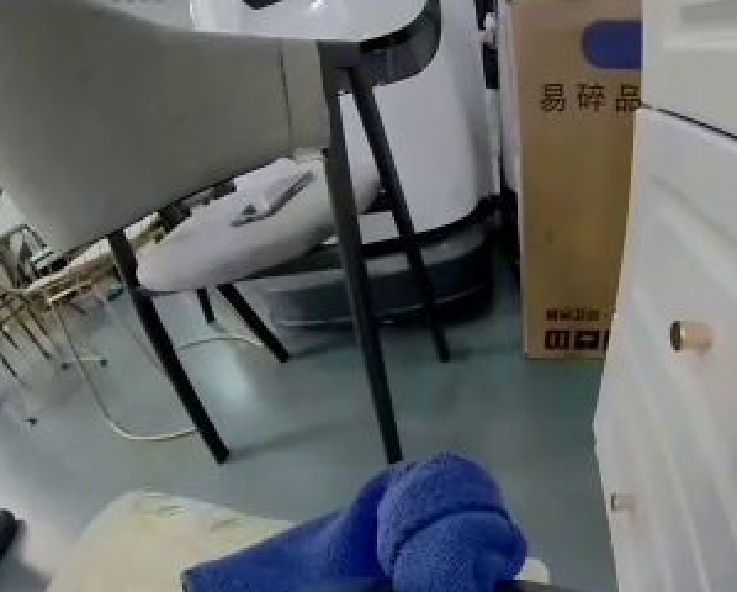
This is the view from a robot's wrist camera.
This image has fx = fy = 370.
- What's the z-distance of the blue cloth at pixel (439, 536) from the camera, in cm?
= 8.2
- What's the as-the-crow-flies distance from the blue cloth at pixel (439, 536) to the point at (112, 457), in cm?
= 119.6
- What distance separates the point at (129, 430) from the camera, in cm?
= 100.8
